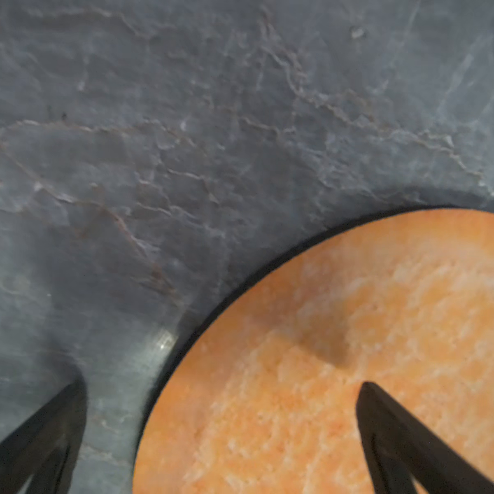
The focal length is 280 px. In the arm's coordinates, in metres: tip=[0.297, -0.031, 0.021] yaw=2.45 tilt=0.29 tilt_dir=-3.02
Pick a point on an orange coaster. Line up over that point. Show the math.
Orange coaster: at (434, 304)
Going straight down, the gripper lands at: (210, 392)
Error right in the image ≈ 0.083 m
Error up in the image ≈ 0.027 m
Image right, in the arm's axes = (cos(yaw), sin(yaw)) = (cos(2.45), sin(2.45)) = (-0.770, 0.638)
Image up, in the arm's axes = (-sin(yaw), cos(yaw)) = (-0.638, -0.770)
Move = error right × image right + error up × image up = 0.083 × (-0.770, 0.638) + 0.027 × (-0.638, -0.770) = (-0.081, 0.032) m
Goal = tip + move = (0.297, -0.031) + (-0.081, 0.032) = (0.216, 0.001) m
Distance to move = √((-0.081)² + 0.032²) = 0.087 m
Lined up before moving (within 0.02 m)? 0.087 ≥ 0.02, so no
